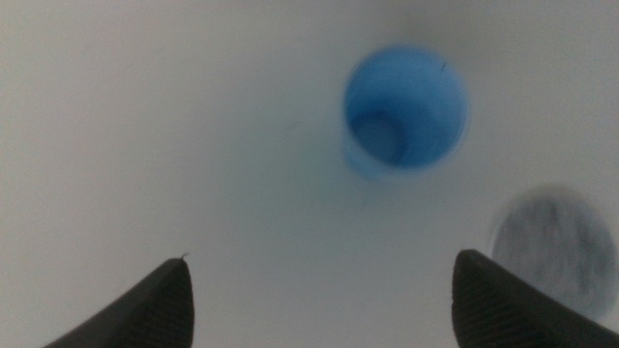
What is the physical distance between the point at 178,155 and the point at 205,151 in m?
0.02

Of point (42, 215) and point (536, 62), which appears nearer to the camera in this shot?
point (42, 215)

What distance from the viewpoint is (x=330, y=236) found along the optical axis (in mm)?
300

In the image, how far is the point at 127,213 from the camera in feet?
0.97

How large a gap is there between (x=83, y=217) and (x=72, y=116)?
0.235 ft

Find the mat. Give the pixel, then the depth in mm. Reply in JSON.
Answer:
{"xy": [553, 249], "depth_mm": 303}

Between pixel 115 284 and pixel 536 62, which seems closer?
pixel 115 284

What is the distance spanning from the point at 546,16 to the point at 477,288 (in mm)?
308

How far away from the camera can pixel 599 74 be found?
32.8cm

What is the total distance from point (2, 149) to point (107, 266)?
110 mm

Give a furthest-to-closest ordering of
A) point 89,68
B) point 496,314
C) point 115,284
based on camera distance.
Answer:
point 89,68 > point 115,284 > point 496,314

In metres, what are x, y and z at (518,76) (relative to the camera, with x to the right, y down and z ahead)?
(0.151, -0.074, 0.325)

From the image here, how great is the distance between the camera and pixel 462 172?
1.022ft

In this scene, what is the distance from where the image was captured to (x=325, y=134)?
0.31 meters

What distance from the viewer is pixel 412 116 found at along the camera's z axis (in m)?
0.30

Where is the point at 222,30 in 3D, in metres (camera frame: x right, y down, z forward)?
(-0.067, -0.107, 0.321)

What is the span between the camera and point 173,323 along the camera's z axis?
102mm

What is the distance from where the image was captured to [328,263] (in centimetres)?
29.7

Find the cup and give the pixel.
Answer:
(406,107)
